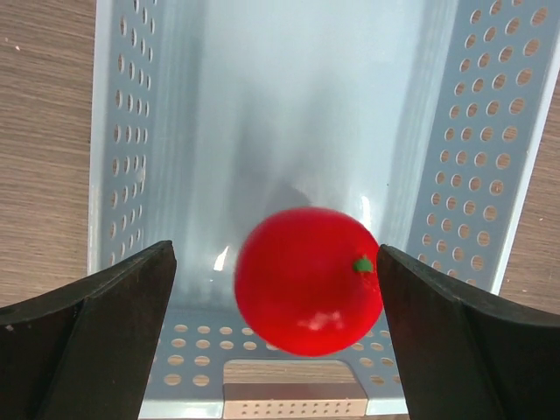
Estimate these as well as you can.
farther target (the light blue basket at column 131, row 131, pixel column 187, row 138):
pixel column 187, row 138
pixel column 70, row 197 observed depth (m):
0.216
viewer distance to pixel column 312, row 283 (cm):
15.6
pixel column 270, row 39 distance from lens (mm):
217
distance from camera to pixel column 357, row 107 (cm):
23.6
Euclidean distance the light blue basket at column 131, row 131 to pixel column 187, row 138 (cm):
5.3
